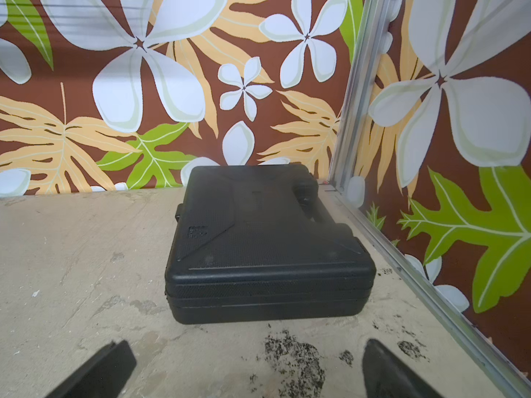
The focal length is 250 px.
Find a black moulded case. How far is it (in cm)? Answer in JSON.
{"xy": [263, 259], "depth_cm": 21.7}
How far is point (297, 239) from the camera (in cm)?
24.0
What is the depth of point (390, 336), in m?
0.232
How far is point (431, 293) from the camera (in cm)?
28.5
